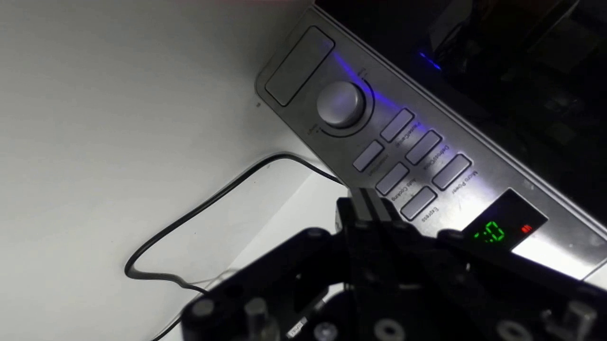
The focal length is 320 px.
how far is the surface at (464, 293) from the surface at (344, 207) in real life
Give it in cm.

Best guess: 6.8 centimetres.

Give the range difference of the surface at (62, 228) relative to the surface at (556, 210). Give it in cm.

By about 8.3 centimetres.

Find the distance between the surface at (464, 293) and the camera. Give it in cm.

Close to 8.3 centimetres.

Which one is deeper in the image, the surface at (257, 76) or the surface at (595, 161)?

The surface at (257, 76) lies farther out.

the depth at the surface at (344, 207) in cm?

Roughly 14.6 centimetres.

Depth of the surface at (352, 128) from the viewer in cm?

It's about 22.2 centimetres away.

